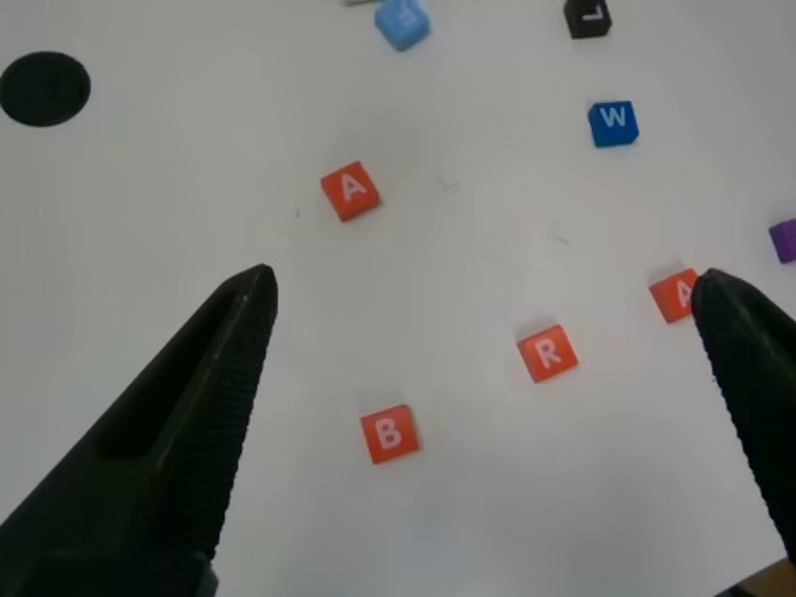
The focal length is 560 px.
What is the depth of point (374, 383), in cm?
36.1
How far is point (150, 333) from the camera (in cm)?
35.1
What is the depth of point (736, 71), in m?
0.456
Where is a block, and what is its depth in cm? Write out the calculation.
Position in the image: (347, 186)
Endpoints: (340, 170), (361, 211)
Span in the image = sqrt((361 - 340)**2 + (211 - 170)**2) = 46 px
Real span ~ 3.2 cm
Depth = focal length * real span / span in the image = 560 * 3.2 / 46 = 39.0 cm
